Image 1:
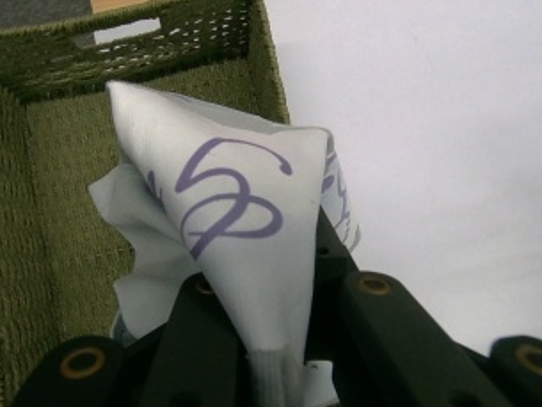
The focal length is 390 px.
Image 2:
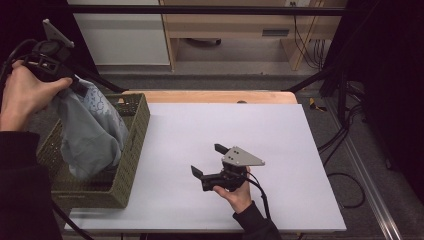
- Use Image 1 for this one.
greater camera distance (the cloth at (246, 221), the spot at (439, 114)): spot at (439, 114)
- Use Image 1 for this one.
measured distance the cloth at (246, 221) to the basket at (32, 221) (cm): 36.8
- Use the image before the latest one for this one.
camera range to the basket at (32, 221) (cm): 36.0
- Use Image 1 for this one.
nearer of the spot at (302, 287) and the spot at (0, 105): spot at (302, 287)
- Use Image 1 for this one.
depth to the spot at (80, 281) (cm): 37.9
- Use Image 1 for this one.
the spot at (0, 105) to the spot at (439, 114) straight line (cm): 45.6
